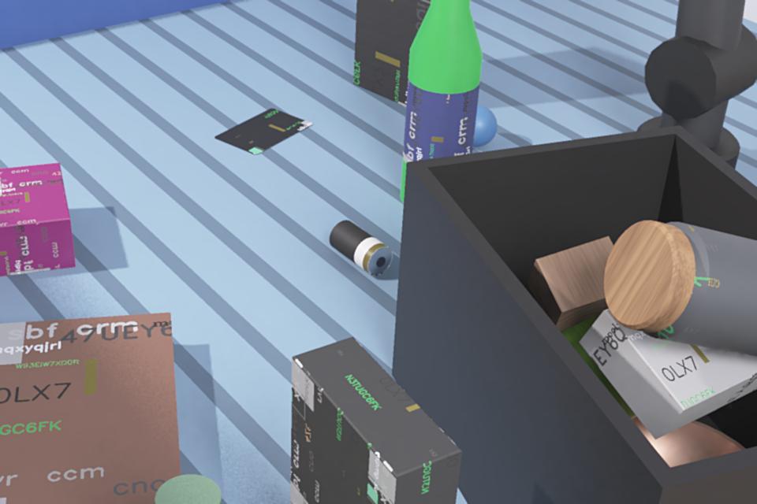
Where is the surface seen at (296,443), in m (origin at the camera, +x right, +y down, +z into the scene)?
(-0.042, 0.099, 0.597)

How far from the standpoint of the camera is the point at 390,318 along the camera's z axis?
34.50 inches

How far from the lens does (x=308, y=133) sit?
112.5cm

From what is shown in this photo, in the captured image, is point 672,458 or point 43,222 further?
point 43,222

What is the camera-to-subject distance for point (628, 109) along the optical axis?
1207 millimetres

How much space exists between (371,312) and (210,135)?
0.318m

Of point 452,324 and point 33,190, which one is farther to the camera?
point 33,190

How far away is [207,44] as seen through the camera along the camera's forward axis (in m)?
1.295

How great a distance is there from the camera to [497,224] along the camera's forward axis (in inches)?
30.22

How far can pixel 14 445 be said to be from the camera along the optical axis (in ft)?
2.306

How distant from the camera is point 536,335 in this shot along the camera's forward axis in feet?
1.931

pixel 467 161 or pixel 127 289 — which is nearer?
pixel 467 161

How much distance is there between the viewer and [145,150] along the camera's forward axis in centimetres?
108.0

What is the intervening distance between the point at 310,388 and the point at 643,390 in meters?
0.195

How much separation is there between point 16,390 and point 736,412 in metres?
0.467

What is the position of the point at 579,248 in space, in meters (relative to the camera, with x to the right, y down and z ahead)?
(0.120, -0.002, 0.695)

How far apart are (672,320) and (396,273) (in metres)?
0.361
